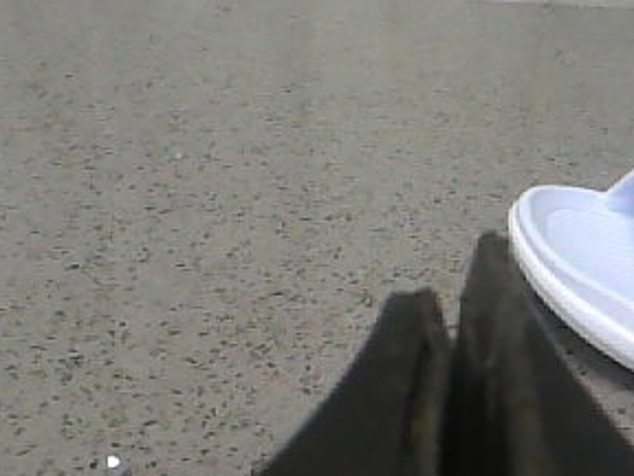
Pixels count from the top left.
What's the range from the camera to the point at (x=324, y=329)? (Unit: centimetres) approx. 33.4 cm
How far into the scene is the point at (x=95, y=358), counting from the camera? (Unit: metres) approx. 0.322 m
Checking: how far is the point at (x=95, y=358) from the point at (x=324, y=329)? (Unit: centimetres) approx. 6.5 cm
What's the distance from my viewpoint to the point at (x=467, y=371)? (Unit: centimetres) approx. 11.6 cm
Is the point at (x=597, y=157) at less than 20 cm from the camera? no
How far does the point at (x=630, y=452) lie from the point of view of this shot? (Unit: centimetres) approx. 8.7 cm
